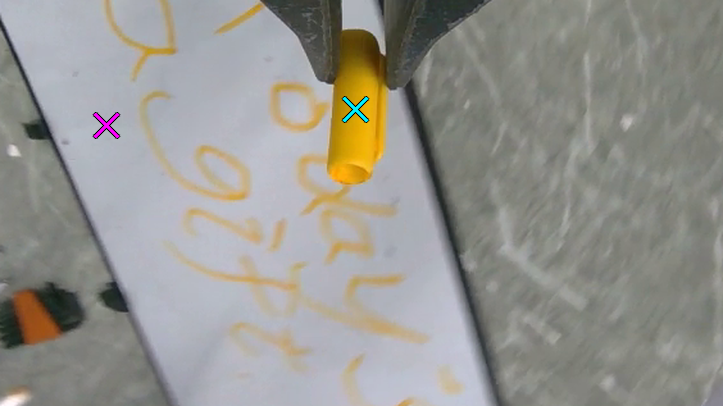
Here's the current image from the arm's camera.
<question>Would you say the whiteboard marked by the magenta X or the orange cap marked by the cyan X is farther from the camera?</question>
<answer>the whiteboard</answer>
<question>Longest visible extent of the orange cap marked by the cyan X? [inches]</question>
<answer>Maybe 1.6 inches.</answer>
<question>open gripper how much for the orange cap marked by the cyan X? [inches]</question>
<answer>Best guess: 0.5 inches.</answer>
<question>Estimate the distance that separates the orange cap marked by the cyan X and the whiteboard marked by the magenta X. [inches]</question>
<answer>It's about 11.5 inches.</answer>
